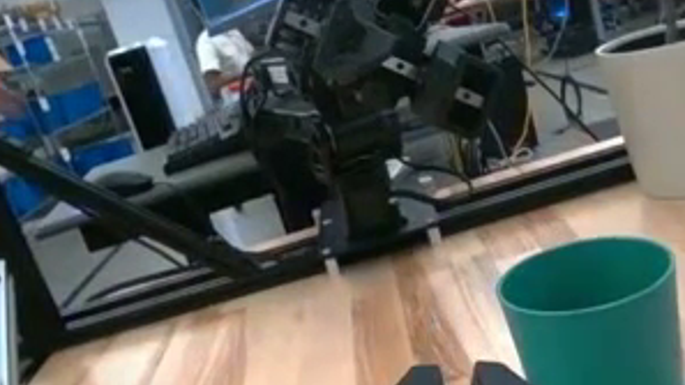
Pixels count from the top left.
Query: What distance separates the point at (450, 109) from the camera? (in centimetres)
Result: ~58.4 centimetres.
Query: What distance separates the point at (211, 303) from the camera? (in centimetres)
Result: ~78.2 centimetres.
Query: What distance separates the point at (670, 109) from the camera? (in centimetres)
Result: ~63.5 centimetres.
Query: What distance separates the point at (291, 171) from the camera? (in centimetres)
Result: ~126.9 centimetres.
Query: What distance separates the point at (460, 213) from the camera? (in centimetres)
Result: ~76.7 centimetres.
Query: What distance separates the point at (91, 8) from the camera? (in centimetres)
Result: ~467.3 centimetres.
